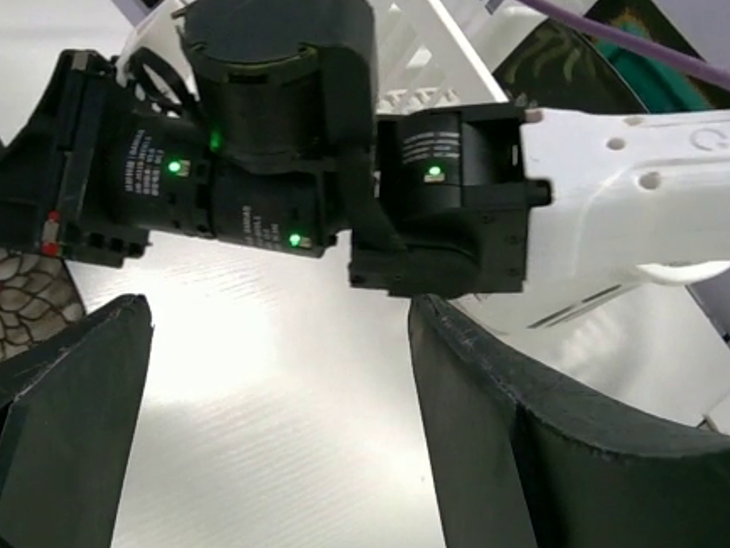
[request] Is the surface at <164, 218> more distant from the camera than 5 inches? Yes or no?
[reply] Yes
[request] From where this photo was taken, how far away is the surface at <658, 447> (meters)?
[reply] 0.067 meters
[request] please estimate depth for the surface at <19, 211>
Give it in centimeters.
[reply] 30.3 centimeters
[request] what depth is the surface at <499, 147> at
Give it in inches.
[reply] 11.1 inches
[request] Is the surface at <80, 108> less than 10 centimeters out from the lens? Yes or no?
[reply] No
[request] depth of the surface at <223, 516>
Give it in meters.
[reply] 0.390 meters
